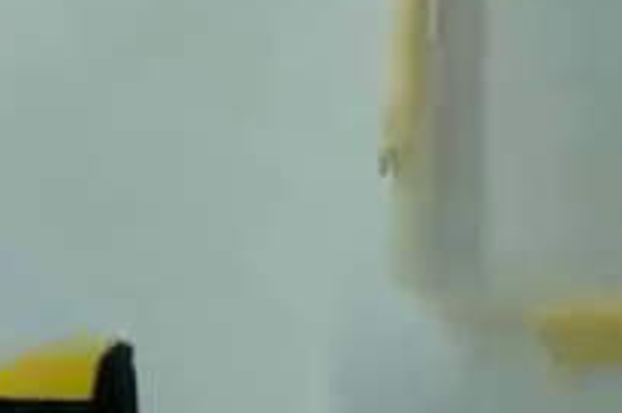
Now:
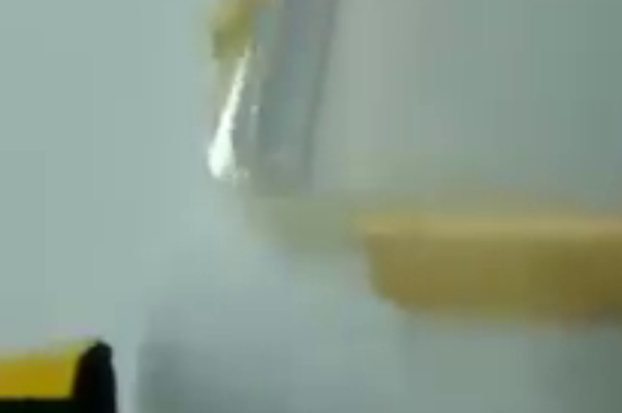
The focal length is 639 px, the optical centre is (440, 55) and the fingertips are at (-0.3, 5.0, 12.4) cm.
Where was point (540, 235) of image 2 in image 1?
out of view
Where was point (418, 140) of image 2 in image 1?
[568, 228]
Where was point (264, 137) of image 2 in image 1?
[439, 247]
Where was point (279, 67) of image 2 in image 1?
[442, 178]
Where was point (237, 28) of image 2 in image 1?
[404, 148]
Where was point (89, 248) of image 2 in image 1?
[292, 358]
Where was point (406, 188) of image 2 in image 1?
[562, 275]
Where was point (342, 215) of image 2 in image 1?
[515, 308]
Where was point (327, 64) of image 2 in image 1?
[484, 172]
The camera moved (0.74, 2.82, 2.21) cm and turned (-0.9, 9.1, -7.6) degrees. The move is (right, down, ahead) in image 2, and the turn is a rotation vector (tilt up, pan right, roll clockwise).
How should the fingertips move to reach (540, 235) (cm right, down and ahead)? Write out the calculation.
Match in image 1: out of view, so can't triangulate
Depth by eye ≈ 13.4 cm
Right of the camera ≈ 2.2 cm
Down from the camera ≈ 3.9 cm
From the fingertips = (right, down, depth) - fingertips = (2.2, 3.9, 13.4) - (-0.3, 5.0, 12.4) = (2.5, -1.1, 1.0) cm
Between the fingers? maybe
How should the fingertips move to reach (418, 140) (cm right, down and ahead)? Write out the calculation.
Match in image 1: (568, 228)
Lens distortion: too large to triangulate
Depth by eye ≈ 15.1 cm
Right of the camera = (x - centre x) * depth / focal length = (418 - 440) * 15.1 / 639 = -0.5 cm
Down from the camera = (y - centre y) * depth / focal length = (140 - 55) * 15.1 / 639 = 2.0 cm
From the fingertips = (right, down, depth) - fingertips = (-0.5, 2.0, 15.1) - (-0.3, 5.0, 12.4) = (-0.2, -3.0, 2.7) cm
Between the fingers? no
